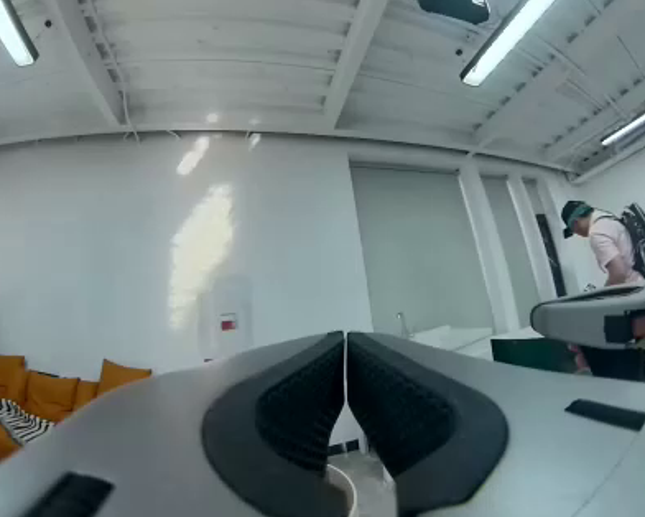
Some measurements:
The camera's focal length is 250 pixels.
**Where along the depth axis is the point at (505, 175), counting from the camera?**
316.5 cm

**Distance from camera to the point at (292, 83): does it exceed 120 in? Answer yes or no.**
No

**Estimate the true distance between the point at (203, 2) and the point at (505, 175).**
431.1 cm

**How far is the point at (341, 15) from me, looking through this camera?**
117.4 cm

